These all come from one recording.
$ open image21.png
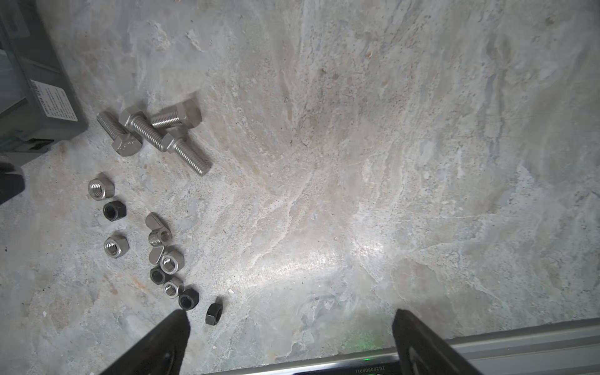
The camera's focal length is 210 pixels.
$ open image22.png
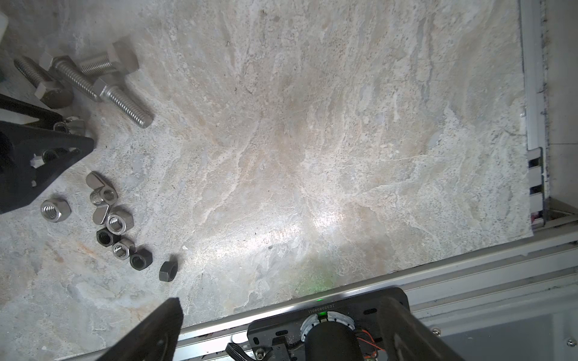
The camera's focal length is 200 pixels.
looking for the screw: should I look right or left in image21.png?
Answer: Left
